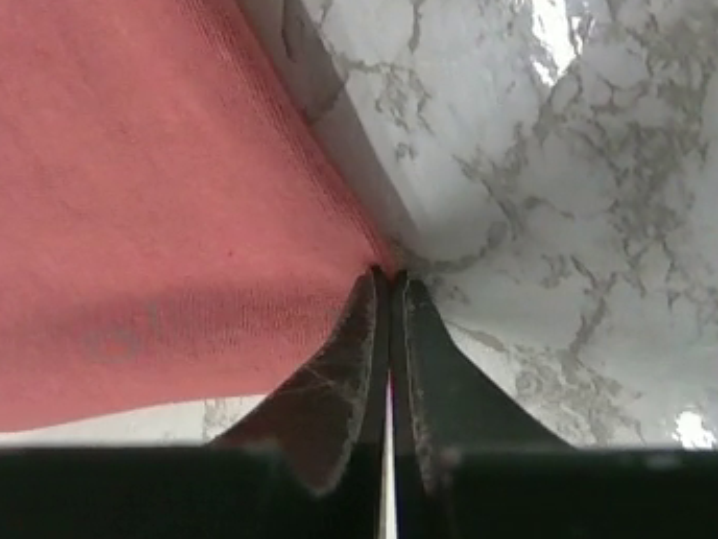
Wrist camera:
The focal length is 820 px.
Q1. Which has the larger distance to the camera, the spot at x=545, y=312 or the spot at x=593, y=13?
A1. the spot at x=545, y=312

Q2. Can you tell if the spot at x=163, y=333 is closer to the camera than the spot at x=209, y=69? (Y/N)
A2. N

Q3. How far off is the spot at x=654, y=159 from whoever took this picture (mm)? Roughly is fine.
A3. 117 mm

